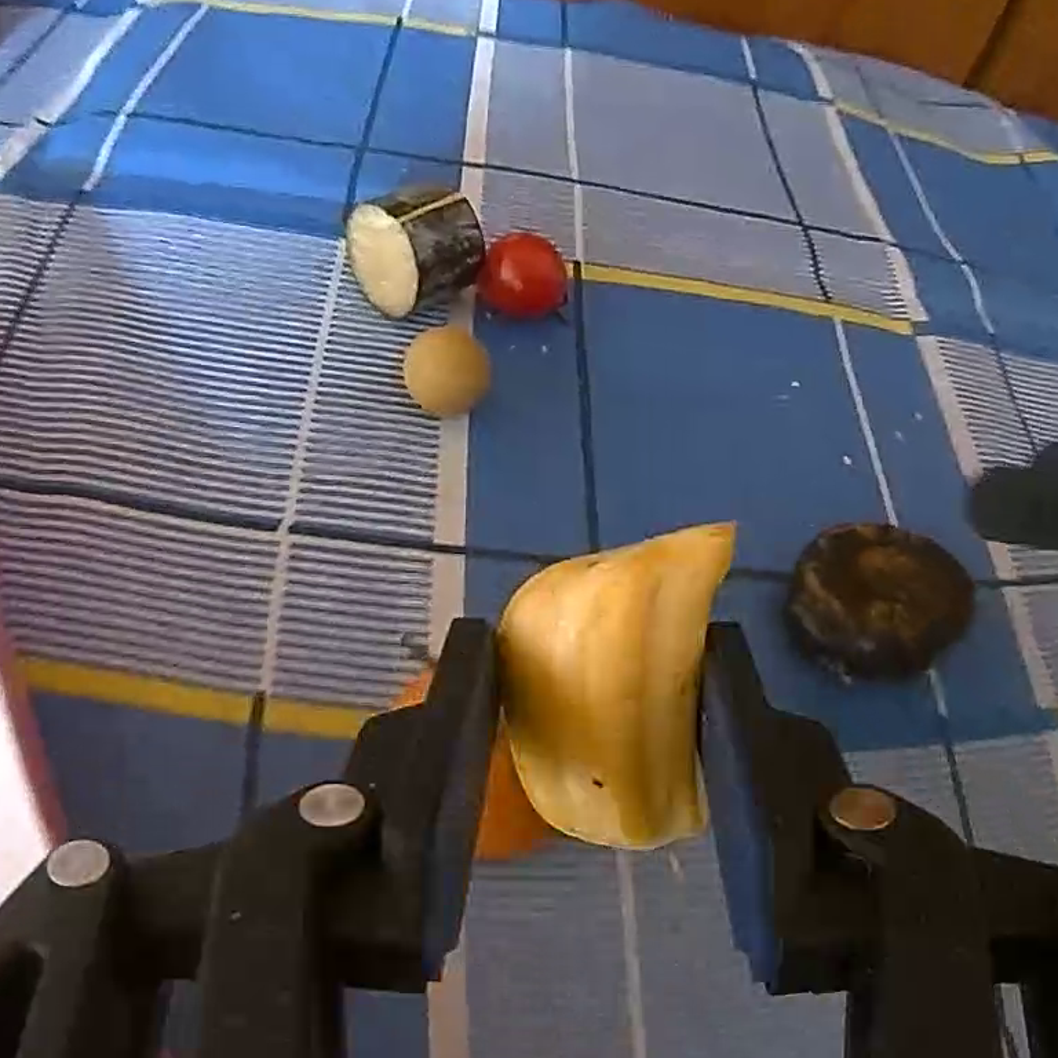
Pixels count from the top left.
1. Would 'it's to the right of the yellow fruit wedge' be a correct hint for locating the tan ball in this photo?
no
2. After a left-right flip of the image, is the tan ball to the right or left of the yellow fruit wedge?
right
3. If the camera may only move in a straight line, which of the yellow fruit wedge or the red tomato at (522, 273) is the shorter trip to bump?
the yellow fruit wedge
4. If the camera's view of one object were obstructed by the other after lining them up, which would be doing the obstructing, the yellow fruit wedge or the tan ball?
the yellow fruit wedge
